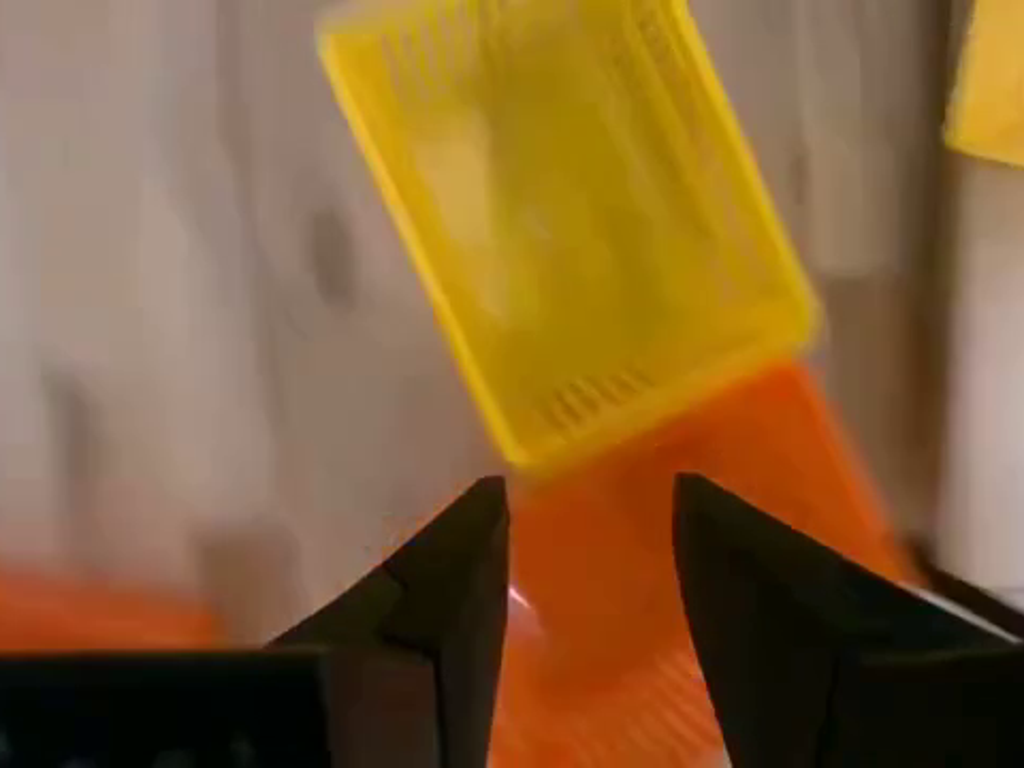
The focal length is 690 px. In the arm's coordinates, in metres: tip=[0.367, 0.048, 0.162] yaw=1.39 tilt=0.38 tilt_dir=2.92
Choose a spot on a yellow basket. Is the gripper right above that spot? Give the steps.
Yellow basket: pixel (540, 114)
Where the gripper would land: (548, 443)
Gap right in the image ~ -0.003 m
Gap up in the image ~ 0.130 m
Image right, in the arm's axes = (cos(yaw), sin(yaw)) = (cos(1.39), sin(1.39)) = (0.180, 0.984)
Image up, in the arm's axes = (-sin(yaw), cos(yaw)) = (-0.984, 0.180)
Move = gap right * image right + gap up * image up = -0.003 * (0.180, 0.984) + 0.130 * (-0.984, 0.180) = (-0.128, 0.020) m
New position = tip + move = (0.367, 0.048) + (-0.128, 0.020) = (0.239, 0.068) m
Distance to move = sqrt((-0.128)**2 + 0.020**2) = 0.130 m
Lined up (within 0.02 m)? 0.130 >= 0.02, so no
